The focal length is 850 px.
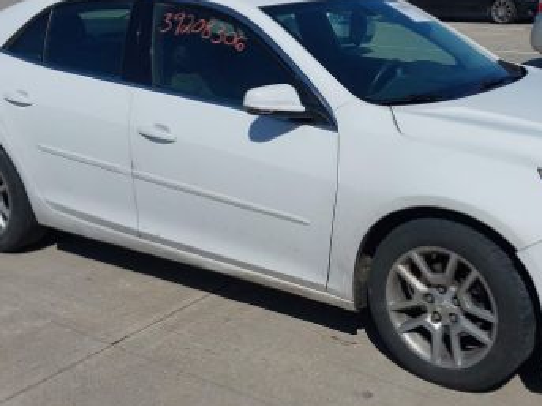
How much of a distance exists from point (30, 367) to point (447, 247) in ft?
6.13

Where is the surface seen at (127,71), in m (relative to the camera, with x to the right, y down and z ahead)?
(-0.71, -0.65, 4.24)

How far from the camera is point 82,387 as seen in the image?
3.57 metres

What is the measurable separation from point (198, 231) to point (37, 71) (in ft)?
4.49

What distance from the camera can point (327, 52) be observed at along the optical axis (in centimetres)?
381

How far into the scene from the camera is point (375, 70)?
12.6 feet

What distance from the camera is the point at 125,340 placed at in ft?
13.0

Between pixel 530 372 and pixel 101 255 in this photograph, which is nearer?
pixel 530 372

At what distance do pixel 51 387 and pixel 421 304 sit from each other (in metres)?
1.56

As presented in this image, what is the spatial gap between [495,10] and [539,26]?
31.9 feet

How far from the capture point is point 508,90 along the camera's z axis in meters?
3.94

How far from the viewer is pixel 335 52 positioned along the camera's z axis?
3.85 metres

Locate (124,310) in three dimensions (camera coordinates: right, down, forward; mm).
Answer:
(-729, 535, 4295)

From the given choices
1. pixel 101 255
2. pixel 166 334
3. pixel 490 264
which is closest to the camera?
pixel 490 264

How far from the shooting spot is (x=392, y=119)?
3.46 meters

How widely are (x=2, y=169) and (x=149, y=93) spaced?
1228 millimetres

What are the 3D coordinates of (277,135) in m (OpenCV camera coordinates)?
(0.03, -0.29, 3.67)

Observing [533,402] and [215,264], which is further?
[215,264]

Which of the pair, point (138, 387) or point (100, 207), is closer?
point (138, 387)

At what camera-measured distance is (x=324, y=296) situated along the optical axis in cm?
371

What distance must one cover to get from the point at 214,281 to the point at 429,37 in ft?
5.70

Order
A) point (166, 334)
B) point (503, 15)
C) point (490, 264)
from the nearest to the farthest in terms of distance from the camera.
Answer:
point (490, 264), point (166, 334), point (503, 15)

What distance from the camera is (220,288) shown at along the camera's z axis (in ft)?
14.8
